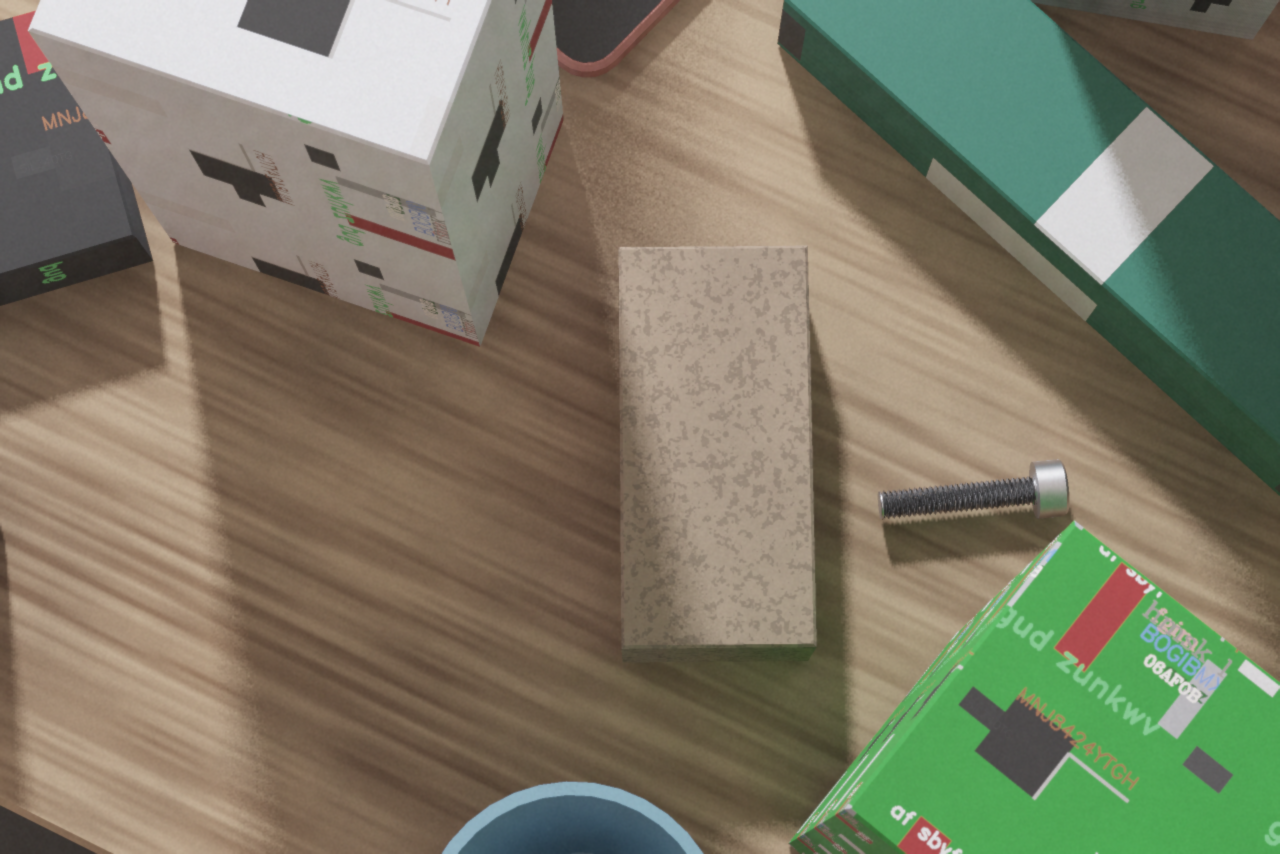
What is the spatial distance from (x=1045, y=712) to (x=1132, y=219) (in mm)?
218

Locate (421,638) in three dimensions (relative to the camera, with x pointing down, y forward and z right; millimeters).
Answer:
(56, 679, -58)

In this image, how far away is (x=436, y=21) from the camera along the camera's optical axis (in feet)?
1.755

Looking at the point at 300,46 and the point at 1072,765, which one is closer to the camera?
the point at 1072,765

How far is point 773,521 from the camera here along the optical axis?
65.0cm

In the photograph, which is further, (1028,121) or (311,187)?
(1028,121)

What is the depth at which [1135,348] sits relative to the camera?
68.1 cm

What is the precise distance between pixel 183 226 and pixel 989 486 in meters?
0.223

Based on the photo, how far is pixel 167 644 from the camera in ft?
2.228

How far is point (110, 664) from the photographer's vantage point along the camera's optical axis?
67.8cm

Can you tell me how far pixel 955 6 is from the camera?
26.60 inches

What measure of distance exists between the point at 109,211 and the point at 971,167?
0.227 metres

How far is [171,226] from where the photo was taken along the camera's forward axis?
679 millimetres

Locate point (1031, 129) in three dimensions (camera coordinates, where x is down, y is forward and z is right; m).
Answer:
(-0.078, 0.669, 0.102)

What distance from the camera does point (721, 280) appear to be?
2.172 ft

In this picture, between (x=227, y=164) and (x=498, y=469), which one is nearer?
(x=227, y=164)

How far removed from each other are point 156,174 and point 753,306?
0.507ft
